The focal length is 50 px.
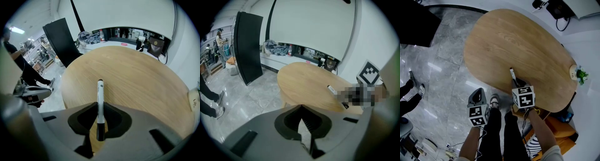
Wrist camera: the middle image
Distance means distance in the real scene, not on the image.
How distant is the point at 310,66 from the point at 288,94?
0.372 m

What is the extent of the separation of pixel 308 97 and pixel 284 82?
0.116 m

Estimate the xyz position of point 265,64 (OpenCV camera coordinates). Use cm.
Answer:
(-88.2, -40.5, 97.8)

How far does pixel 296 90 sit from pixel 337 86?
29.6 centimetres

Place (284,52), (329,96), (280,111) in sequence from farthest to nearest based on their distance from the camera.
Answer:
(284,52) > (329,96) > (280,111)

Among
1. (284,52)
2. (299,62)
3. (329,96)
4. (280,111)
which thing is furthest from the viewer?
(284,52)

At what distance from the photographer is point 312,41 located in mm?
627

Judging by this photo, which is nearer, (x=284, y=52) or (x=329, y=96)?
(x=329, y=96)

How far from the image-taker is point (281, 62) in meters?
0.811

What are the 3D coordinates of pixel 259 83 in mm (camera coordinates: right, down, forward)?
(-699, 58, 654)

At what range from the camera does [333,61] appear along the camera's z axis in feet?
2.181

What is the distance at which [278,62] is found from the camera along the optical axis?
0.830 meters

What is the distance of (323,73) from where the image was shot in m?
0.399

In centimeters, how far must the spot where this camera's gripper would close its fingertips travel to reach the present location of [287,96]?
7.4

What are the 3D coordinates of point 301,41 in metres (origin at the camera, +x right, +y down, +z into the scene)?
(0.012, -0.680, 0.683)

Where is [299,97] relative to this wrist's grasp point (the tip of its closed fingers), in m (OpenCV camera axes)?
(-0.015, 0.007, 0.050)

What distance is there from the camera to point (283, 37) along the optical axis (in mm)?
748

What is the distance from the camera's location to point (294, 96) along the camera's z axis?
0.162 meters

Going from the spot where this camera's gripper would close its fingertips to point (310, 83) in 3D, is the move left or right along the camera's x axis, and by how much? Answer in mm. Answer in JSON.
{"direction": "right", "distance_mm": 42}

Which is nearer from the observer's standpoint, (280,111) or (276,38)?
(280,111)

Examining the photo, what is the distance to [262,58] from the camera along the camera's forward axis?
3.032 feet

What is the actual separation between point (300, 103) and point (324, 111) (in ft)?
0.298

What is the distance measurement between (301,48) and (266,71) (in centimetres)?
104.1

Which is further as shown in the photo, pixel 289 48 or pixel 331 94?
pixel 289 48

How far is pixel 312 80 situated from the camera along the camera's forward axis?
0.266m

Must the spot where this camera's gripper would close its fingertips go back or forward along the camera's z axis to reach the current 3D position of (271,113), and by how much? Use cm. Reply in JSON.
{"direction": "back", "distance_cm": 5.3}

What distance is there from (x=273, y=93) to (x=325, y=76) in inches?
26.72
